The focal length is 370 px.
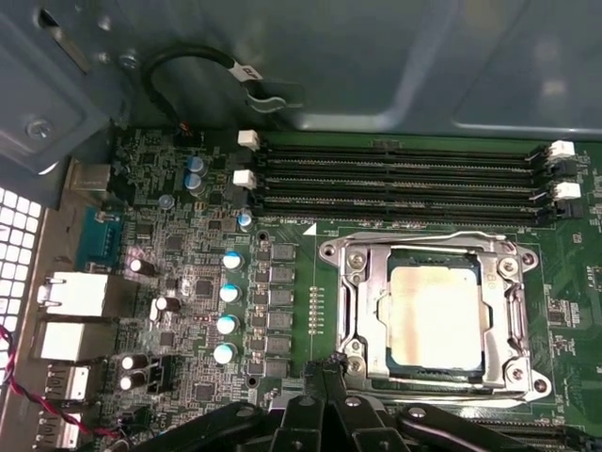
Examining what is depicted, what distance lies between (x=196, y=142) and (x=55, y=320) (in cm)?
10.5

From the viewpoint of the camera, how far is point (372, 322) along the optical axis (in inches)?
6.50

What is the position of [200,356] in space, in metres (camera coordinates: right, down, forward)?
(-0.045, 0.057, 0.170)

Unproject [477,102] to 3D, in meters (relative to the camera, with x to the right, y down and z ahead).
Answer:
(0.080, -0.058, 0.167)

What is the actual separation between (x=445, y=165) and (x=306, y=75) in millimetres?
83

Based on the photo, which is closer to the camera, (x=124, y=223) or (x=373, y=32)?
(x=373, y=32)

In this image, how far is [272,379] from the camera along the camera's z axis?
167 mm

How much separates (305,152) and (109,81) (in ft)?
0.30

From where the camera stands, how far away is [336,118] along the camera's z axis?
7.53 inches

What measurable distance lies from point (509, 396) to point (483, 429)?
83 mm

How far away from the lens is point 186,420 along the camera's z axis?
0.16 metres

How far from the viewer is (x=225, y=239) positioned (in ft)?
0.60

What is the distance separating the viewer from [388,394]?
161 mm

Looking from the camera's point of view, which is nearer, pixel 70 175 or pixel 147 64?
pixel 147 64

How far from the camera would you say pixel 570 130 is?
0.606 feet

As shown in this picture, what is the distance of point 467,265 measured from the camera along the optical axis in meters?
0.17

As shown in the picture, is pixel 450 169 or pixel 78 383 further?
pixel 450 169
